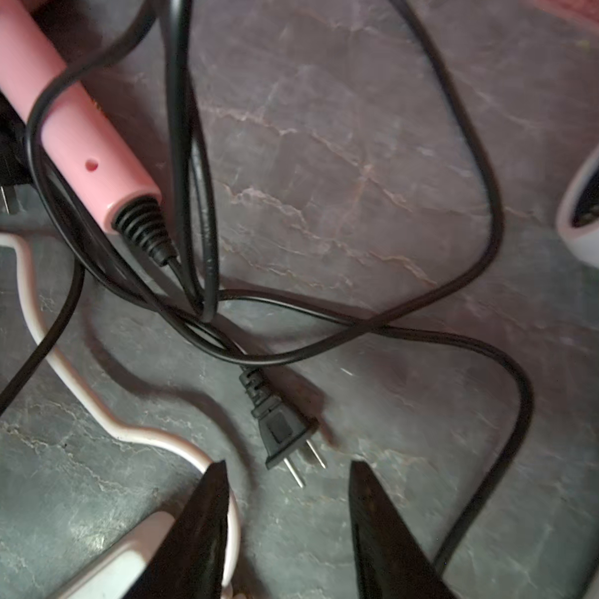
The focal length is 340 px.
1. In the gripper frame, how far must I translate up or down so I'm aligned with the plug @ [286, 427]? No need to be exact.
Go 3cm down.
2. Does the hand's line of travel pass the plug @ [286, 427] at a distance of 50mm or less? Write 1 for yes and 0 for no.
1
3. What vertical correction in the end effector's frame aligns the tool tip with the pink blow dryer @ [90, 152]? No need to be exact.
Shift 7cm up.
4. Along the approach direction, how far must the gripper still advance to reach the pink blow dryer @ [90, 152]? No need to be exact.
The pink blow dryer @ [90, 152] is 10cm ahead.
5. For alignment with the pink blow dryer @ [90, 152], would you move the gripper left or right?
That's left.
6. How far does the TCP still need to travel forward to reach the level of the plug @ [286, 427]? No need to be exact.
5cm forward.
